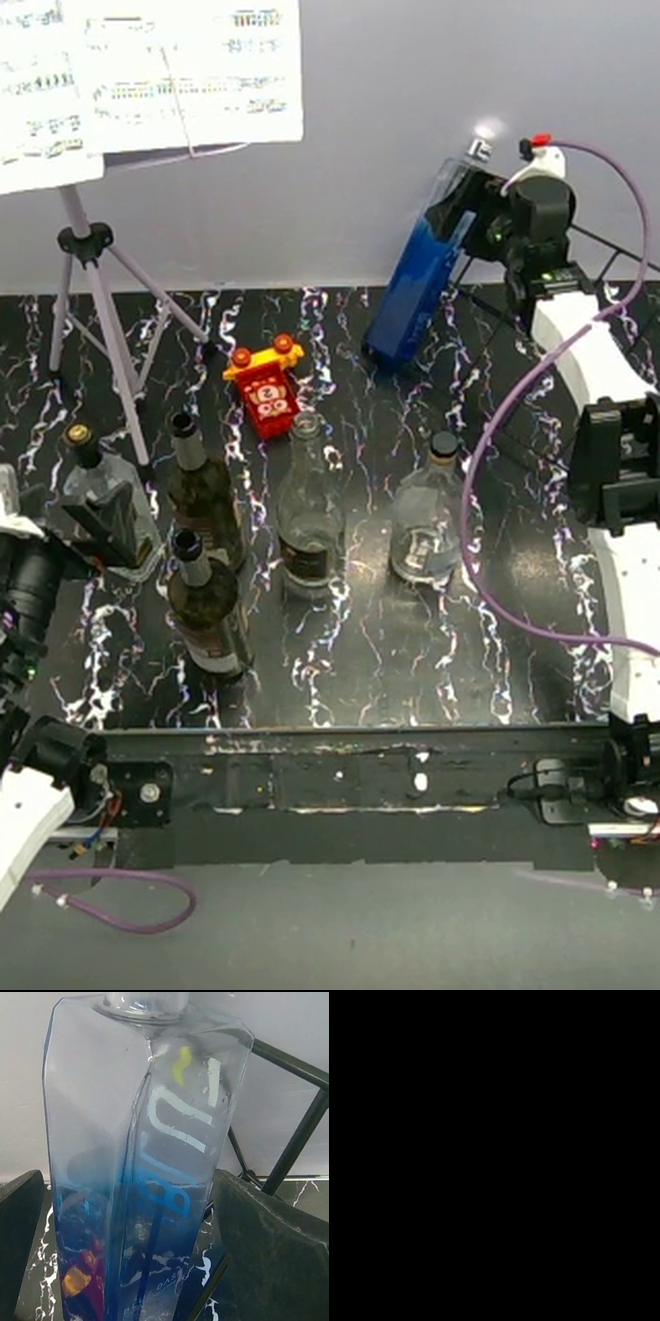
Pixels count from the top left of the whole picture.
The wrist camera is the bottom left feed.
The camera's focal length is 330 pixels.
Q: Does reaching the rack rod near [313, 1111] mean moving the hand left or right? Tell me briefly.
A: Right, I think.
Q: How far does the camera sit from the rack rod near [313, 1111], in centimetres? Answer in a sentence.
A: Its depth is about 10.8 cm.
